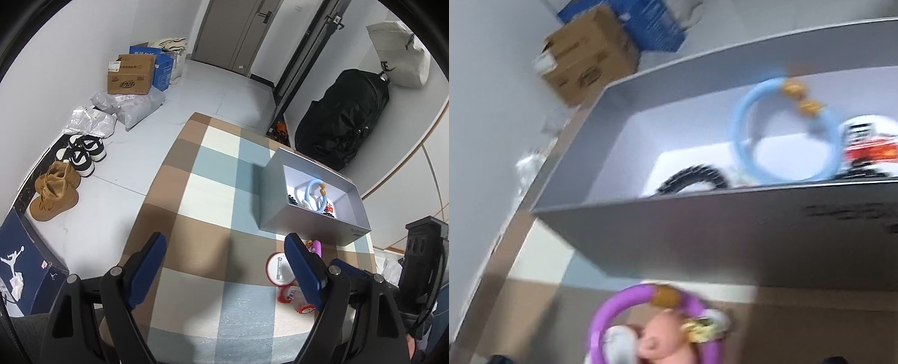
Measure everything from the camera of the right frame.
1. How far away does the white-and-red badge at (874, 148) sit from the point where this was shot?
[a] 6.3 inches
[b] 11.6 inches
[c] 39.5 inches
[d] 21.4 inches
a
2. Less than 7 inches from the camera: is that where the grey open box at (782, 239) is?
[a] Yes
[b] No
a
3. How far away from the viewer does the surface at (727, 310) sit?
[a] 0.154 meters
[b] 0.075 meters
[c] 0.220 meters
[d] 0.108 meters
a
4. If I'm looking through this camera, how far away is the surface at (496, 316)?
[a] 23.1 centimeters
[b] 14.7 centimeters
a
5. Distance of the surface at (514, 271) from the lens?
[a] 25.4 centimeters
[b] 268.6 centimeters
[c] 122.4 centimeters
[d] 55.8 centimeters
a
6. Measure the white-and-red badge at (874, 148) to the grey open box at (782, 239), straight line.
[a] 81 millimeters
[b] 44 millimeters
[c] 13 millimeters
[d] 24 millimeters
a
